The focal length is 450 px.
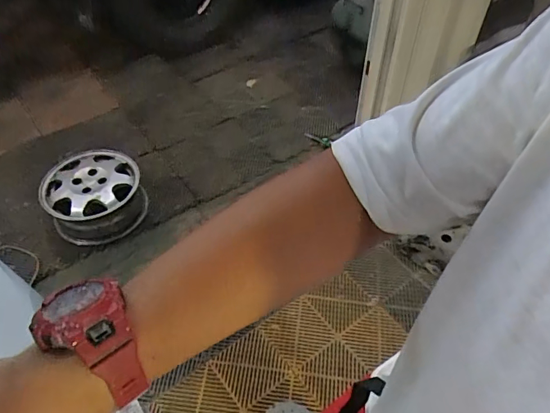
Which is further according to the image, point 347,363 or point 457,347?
point 347,363

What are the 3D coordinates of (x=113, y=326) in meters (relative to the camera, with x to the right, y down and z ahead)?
(-0.092, 0.068, 0.256)

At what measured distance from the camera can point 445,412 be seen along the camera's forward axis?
32.4cm

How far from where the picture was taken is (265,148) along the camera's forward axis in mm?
2256

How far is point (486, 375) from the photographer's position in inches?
11.23

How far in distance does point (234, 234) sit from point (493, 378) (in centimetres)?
18.8

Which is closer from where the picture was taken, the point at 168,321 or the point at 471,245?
the point at 168,321

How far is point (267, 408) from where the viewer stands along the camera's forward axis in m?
1.357

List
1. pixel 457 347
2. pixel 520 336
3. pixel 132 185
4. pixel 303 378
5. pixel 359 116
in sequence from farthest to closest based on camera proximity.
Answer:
1. pixel 359 116
2. pixel 132 185
3. pixel 303 378
4. pixel 457 347
5. pixel 520 336

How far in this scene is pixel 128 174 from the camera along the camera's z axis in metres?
1.820

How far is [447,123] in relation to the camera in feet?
0.917

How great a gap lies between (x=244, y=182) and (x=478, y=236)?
181.6 cm

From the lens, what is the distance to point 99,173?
1804mm

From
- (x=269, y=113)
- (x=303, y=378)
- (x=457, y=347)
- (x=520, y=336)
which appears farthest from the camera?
(x=269, y=113)

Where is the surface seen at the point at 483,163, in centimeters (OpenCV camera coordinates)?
(12.5, -2.6, 27.1)

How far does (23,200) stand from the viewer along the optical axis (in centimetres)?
189.4

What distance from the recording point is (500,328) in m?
0.276

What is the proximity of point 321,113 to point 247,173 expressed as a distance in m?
0.634

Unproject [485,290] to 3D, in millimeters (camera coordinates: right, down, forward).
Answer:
(137, 55, 294)

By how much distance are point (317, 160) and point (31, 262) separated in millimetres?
1720

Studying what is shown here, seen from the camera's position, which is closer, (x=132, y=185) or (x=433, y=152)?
(x=433, y=152)

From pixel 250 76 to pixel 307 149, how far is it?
699 mm
